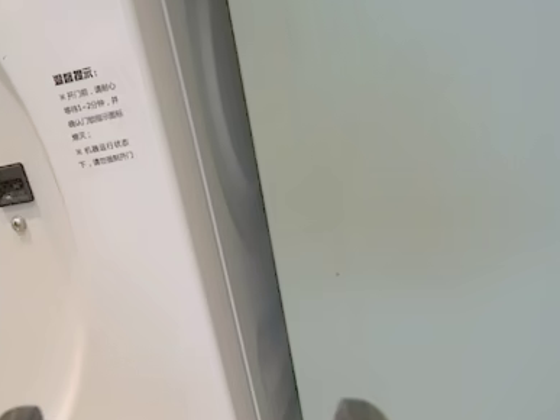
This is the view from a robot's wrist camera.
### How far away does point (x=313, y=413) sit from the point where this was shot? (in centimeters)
41.1

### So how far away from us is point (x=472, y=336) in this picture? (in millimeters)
390

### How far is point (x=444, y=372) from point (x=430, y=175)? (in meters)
0.116

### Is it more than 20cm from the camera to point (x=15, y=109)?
Yes.

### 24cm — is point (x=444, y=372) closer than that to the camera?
No.

